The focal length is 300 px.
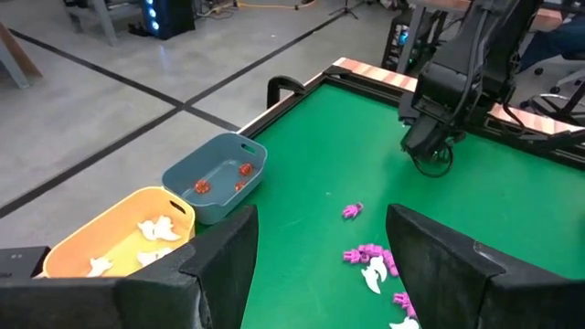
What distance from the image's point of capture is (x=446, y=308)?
71 millimetres

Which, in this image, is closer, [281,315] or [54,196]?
[281,315]

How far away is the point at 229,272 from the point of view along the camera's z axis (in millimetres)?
73

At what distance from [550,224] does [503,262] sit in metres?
0.554

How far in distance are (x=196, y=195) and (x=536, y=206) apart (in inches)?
22.33

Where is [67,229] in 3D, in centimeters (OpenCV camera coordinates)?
(-93.2, 25.9, 119.4)

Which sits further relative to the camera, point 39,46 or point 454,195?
point 39,46

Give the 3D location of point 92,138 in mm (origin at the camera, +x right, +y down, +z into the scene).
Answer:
(-1122, -154, 1622)

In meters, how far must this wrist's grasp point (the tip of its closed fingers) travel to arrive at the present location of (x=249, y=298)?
0.297

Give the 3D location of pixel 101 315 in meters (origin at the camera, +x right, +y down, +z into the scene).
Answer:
(-0.023, 0.018, 0.035)

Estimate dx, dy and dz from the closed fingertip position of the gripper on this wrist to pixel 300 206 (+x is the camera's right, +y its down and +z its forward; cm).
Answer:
(-0.3, 4.4, 36.5)

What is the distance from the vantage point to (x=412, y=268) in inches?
3.41

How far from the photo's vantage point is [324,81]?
783mm

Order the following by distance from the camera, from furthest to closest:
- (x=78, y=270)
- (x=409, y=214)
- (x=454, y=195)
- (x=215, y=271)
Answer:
(x=454, y=195)
(x=78, y=270)
(x=409, y=214)
(x=215, y=271)

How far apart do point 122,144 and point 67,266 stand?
146.2 cm

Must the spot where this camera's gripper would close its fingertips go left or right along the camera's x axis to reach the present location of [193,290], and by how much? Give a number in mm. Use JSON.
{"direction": "left", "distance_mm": 29}

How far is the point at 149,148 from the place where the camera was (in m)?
1.587

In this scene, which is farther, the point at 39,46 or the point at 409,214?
the point at 39,46

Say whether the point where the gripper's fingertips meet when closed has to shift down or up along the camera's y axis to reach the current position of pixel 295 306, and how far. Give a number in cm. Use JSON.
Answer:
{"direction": "down", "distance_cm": 15.1}

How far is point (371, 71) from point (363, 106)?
0.179m

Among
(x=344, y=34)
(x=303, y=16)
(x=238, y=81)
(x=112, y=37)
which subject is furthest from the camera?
(x=303, y=16)

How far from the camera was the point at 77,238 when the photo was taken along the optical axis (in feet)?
1.119

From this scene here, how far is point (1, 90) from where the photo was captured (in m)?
1.916

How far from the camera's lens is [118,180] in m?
1.405

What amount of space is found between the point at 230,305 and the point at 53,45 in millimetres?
3266

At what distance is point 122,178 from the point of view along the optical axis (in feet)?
4.647

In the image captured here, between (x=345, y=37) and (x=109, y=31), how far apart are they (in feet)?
6.936
